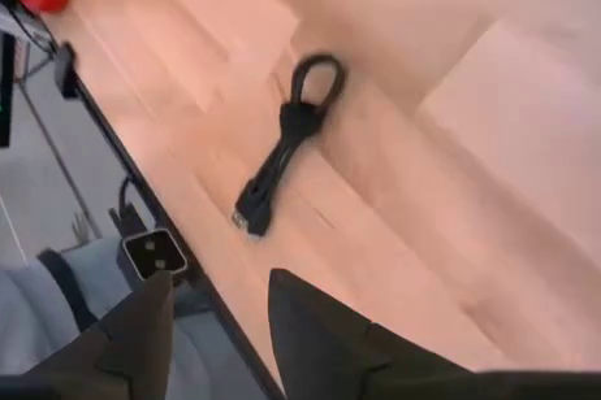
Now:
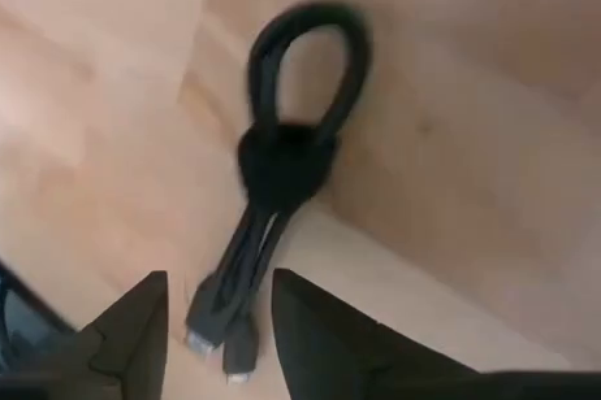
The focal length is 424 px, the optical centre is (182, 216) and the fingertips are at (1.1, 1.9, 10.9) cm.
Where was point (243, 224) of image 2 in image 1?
[276, 147]
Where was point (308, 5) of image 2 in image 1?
[325, 50]
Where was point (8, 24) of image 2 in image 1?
[187, 17]
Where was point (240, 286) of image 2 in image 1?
[267, 181]
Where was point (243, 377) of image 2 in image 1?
[257, 237]
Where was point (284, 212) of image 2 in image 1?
[294, 142]
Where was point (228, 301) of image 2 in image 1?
[259, 188]
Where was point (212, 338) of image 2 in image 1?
[246, 215]
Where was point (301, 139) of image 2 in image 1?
[309, 109]
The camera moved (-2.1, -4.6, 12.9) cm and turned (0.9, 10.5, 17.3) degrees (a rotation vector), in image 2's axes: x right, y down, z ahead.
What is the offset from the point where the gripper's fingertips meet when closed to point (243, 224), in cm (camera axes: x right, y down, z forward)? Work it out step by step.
Same point in image 1: (276, 147)
Lens distortion: small
Corrected for the turn = (276, 147) rotated by (-0.9, -10.5, -17.3) degrees = (175, 142)
Parallax in y = 142 - 224 = -82 px
Pixels from centre = 142 - 216 = -74 px
Depth = (focal length · move down - pixels from centre · move ahead) / parallax = (424 · (-4.6) - (-74) · 12.9) / (-82) = (-1950.4 - (-954.6)) / (-82) = -995.8 / (-82) = 12.1 cm
Right of the camera = (x - centre x) · depth / focal length = (243 - 182) · 12.1 / 424 = 1.7 cm
Down from the camera = (y - centre y) · depth / focal length = (224 - 216) · 12.1 / 424 = 0.2 cm
Offset = (right, down, depth) - fingertips = (1.7, 0.2, 12.1) - (1.1, 1.9, 10.9) = (0.6, -1.7, 1.2) cm
Between the fingers? no
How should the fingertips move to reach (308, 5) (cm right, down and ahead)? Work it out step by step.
Same point in image 1: (325, 50)
Lens distortion: small
Corrected for the turn = (325, 50) rotated by (-0.9, -10.5, -17.3) degrees = (191, 41)
Parallax in x = 191 - 308 = -117 px
Pixels from centre = 191 - 182 = 9 px
Depth = (focal length · move right - pixels from centre · move ahead) / parallax = (424 · (-2.1) - 9 · 12.9) / (-117) = (-890.4 - 116.1) / (-117) = -1006.5 / (-117) = 8.6 cm
Right of the camera = (x - centre x) · depth / focal length = (308 - 182) · 8.6 / 424 = 2.6 cm
Down from the camera = (y - centre y) · depth / focal length = (5 - 216) · 8.6 / 424 = -4.3 cm
Offset = (right, down, depth) - fingertips = (2.6, -4.3, 8.6) - (1.1, 1.9, 10.9) = (1.5, -6.2, -2.3) cm
Between the fingers? no
